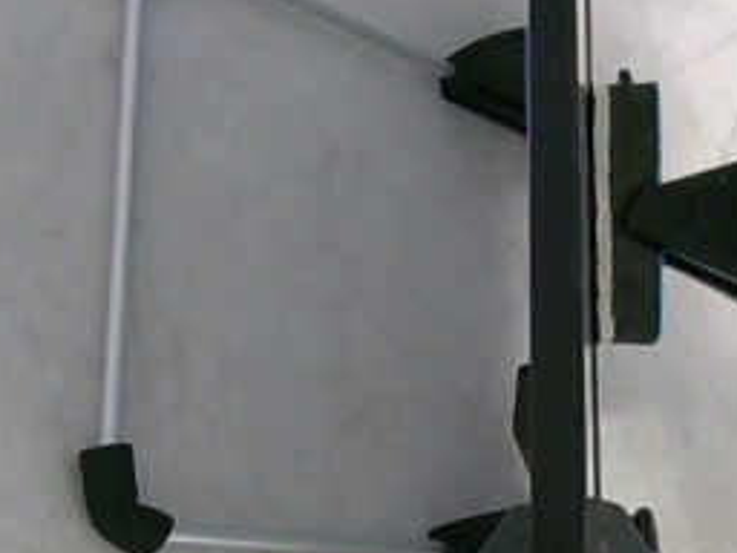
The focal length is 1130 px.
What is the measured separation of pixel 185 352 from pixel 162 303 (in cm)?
1.2

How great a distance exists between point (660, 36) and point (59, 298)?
313mm

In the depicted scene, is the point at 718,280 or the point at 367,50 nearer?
the point at 718,280

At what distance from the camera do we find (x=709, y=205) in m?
0.294

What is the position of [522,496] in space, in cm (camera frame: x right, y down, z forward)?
(4.5, 6.5, 33.0)

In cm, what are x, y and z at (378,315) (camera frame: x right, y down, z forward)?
(0.3, 1.1, 31.4)

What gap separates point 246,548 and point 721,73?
34.7 cm

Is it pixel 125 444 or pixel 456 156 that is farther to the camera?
pixel 456 156

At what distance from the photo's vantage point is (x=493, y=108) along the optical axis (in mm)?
365

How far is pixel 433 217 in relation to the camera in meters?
0.341

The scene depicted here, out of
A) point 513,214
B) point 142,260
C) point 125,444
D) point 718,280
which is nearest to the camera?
point 125,444

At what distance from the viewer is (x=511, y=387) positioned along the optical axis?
0.342 m

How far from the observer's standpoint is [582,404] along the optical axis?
114mm

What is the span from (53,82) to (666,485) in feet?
0.778

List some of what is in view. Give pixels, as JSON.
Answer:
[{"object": "wire stand", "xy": [125, 208]}]

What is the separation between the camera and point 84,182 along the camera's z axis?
26.5cm

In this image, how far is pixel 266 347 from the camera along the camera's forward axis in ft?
0.935

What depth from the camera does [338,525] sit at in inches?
11.14
